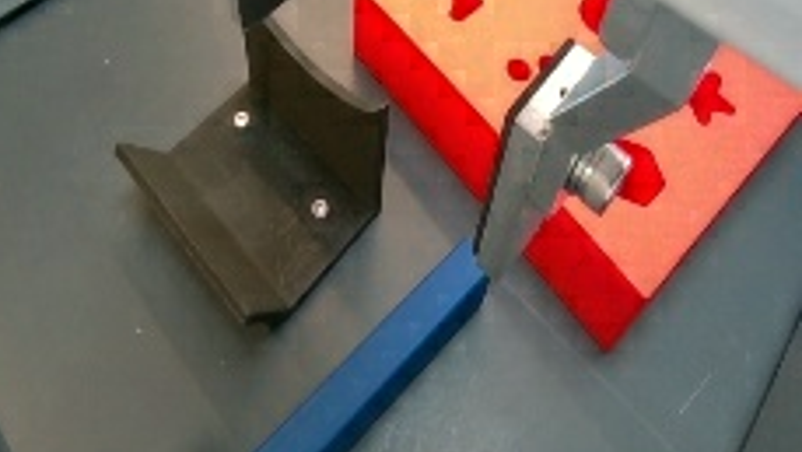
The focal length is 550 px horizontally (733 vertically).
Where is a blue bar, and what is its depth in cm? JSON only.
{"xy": [313, 439], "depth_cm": 25.3}
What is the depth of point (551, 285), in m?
0.322
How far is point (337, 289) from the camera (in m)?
0.323
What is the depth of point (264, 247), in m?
0.326
